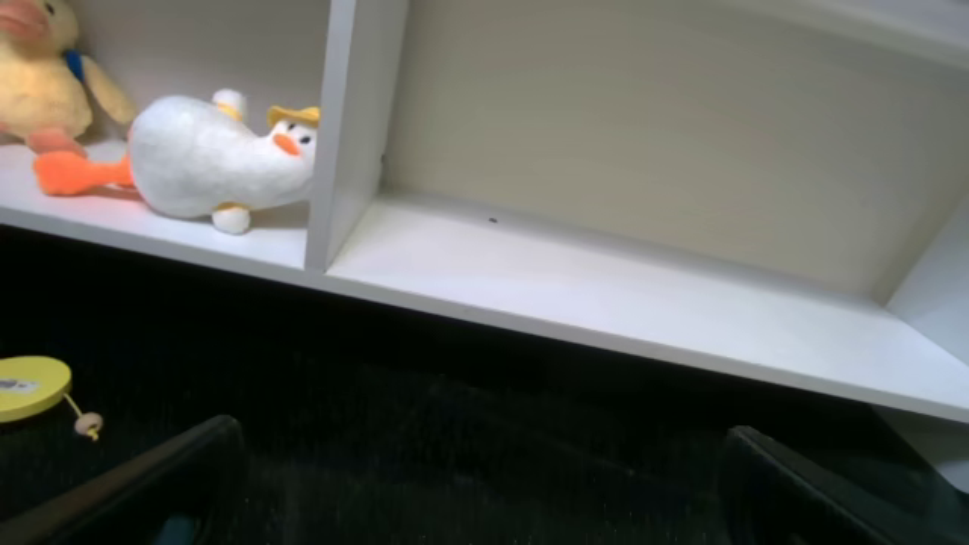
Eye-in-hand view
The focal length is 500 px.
**From the camera's view, if a tape measure were pulled out from the duck plush at (x=203, y=168) to reach the gripper, which way would it extend, right or left?**
Right

**If the gripper needs to reach the yellow duck at (x=46, y=108), does it go left or right from the camera's viewpoint?**
Left

**To drag the yellow duck at (x=46, y=108) toward the middle of the image, which side of it do you hold, left or right?**
Right

